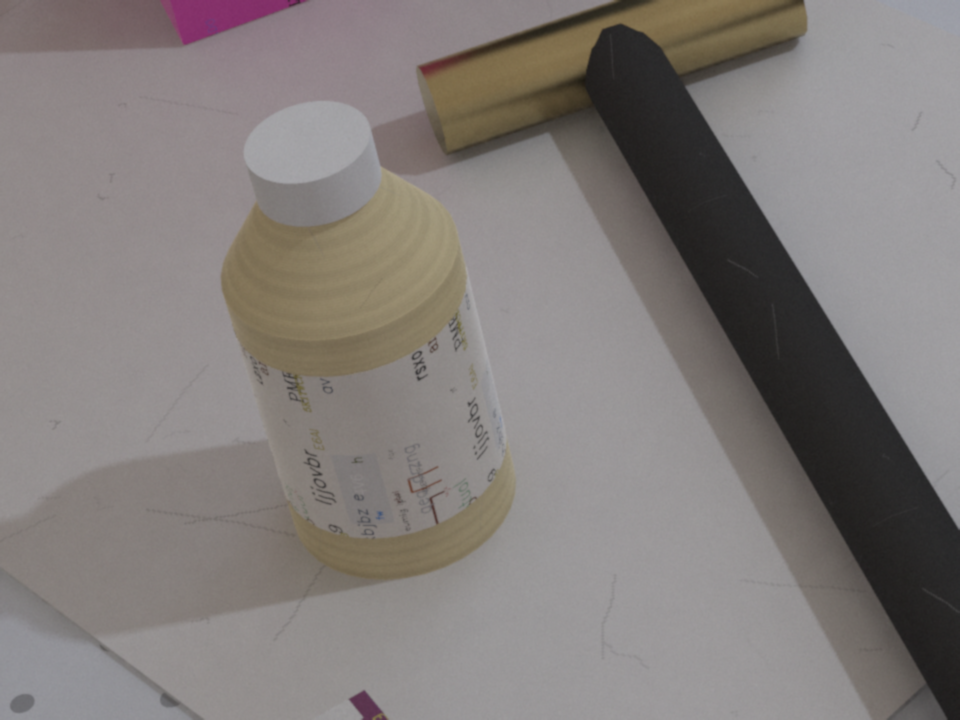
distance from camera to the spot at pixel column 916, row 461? 30.2 inches.
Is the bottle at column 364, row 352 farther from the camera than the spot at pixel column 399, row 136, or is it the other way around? The spot at pixel column 399, row 136.
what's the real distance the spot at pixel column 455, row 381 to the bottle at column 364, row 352 1.2 inches.
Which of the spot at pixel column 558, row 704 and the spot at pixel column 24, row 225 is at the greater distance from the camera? The spot at pixel column 24, row 225.
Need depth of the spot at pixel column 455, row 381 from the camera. 30.2 inches.
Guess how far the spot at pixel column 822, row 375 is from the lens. 31.0 inches.
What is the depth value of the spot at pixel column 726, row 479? 31.6 inches.
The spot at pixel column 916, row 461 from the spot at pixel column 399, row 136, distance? 8.8 inches.
